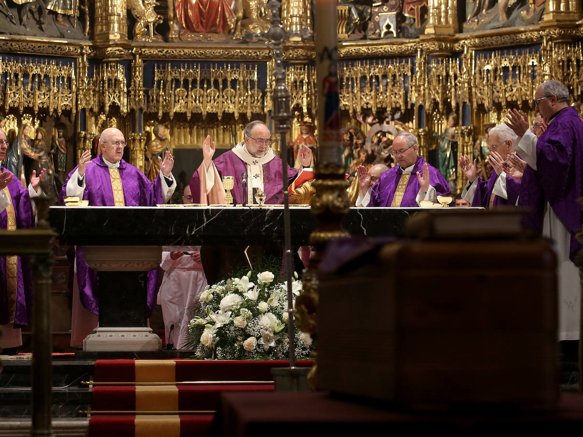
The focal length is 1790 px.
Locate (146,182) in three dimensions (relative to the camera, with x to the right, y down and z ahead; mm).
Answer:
(-1344, -330, 16577)

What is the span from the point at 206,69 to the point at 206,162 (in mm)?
7664

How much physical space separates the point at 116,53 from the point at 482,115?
4791 millimetres

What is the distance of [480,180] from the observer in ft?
54.9

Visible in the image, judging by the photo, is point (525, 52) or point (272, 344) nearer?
point (272, 344)

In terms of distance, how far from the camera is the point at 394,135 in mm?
22908

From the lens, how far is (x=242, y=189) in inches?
646

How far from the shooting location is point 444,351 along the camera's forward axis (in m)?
4.11

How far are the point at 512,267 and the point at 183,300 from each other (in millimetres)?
11669

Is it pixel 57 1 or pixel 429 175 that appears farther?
pixel 57 1

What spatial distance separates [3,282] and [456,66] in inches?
396

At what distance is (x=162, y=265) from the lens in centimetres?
1593

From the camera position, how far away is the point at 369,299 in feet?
14.4

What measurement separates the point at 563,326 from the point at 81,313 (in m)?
4.63

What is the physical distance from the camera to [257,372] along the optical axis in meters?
10.3

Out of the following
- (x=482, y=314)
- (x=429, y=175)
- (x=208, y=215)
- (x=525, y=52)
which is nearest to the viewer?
(x=482, y=314)

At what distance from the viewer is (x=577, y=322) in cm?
1194

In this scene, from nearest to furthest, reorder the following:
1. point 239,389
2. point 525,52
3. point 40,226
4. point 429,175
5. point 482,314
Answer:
point 482,314 → point 40,226 → point 239,389 → point 429,175 → point 525,52

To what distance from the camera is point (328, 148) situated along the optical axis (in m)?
6.24

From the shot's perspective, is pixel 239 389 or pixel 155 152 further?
pixel 155 152

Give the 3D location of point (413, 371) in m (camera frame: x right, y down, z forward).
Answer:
(0.28, 0.35, 4.08)

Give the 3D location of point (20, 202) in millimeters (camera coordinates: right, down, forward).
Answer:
(-2171, -132, 14372)

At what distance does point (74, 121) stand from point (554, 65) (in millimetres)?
6363
